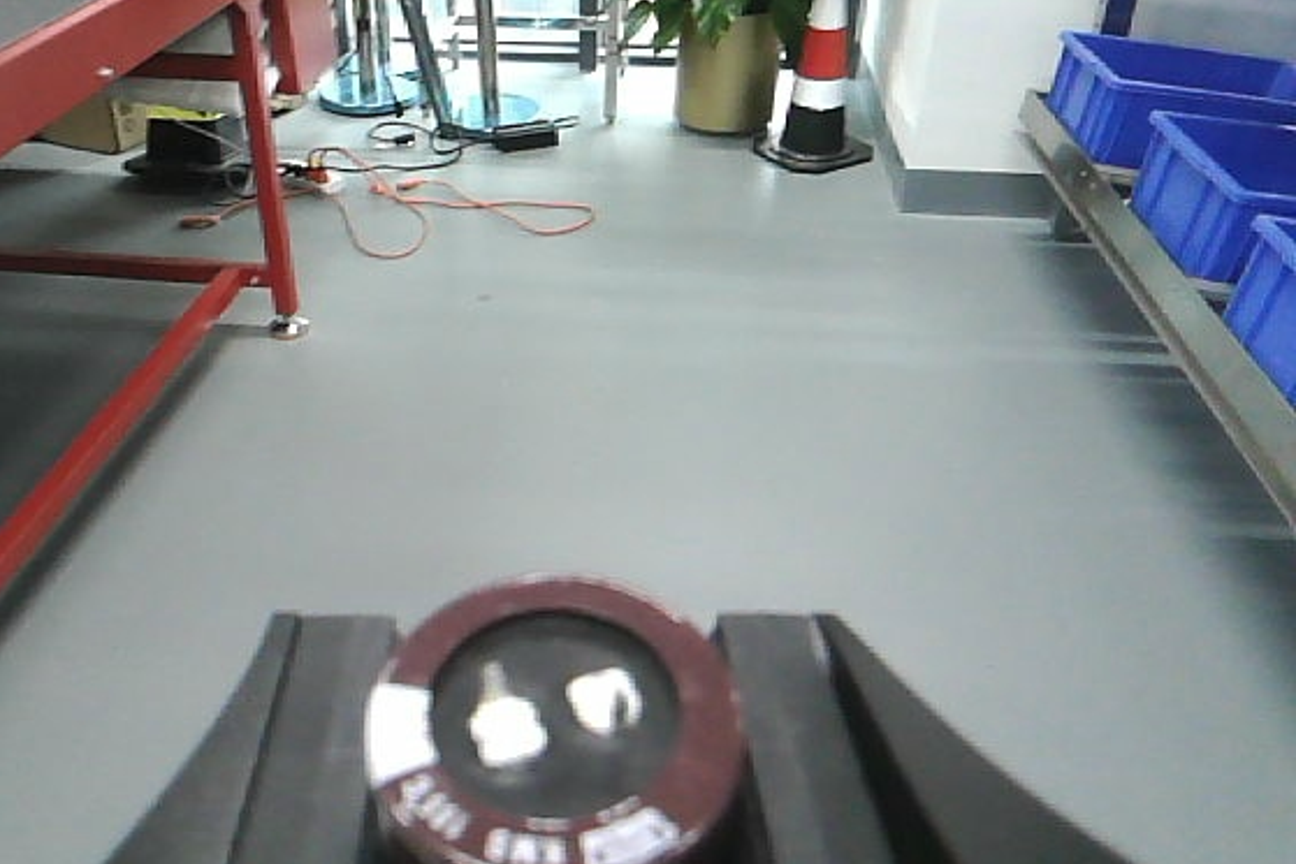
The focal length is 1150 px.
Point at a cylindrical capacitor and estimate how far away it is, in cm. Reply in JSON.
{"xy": [557, 747], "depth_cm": 9.2}
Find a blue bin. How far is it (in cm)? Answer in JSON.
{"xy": [1114, 82], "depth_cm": 202.3}
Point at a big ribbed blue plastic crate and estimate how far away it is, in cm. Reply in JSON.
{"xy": [1257, 318], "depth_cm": 153.1}
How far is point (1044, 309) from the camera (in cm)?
233.3
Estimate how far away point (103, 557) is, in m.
1.742
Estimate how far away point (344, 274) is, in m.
2.511
